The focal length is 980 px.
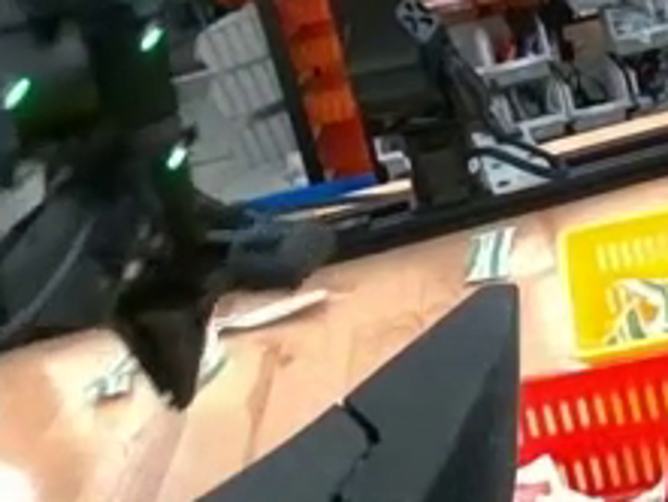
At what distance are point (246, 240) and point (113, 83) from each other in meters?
0.092

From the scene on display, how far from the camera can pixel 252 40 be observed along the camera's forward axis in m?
2.741

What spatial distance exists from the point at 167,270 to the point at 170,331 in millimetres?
32

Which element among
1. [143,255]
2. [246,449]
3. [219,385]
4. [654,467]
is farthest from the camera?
[219,385]

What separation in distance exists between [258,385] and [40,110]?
246 millimetres

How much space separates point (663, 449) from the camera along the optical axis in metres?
0.387

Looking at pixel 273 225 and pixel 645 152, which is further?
pixel 645 152

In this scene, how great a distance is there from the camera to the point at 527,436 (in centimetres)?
40.1

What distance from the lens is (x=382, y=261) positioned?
0.741 metres

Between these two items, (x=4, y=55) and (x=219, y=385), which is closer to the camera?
(x=4, y=55)

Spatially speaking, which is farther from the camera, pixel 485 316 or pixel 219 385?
pixel 219 385

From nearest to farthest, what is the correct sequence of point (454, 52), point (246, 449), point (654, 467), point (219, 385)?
1. point (654, 467)
2. point (246, 449)
3. point (219, 385)
4. point (454, 52)

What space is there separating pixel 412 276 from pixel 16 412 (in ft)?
0.873

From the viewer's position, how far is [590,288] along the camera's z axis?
1.695 ft

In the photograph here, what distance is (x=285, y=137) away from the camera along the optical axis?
2800 millimetres

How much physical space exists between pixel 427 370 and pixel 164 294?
42.7 centimetres

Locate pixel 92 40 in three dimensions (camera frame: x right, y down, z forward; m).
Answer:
(-0.102, -0.092, 0.446)

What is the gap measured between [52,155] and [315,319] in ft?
0.886

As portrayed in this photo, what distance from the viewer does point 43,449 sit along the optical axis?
62.1 centimetres

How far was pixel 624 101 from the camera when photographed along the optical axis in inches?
87.58

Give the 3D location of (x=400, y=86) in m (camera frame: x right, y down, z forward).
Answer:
(0.049, -0.119, 0.711)

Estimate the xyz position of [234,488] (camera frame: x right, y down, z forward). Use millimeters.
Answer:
(-6, 15, 67)

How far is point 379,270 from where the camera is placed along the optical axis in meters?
0.729
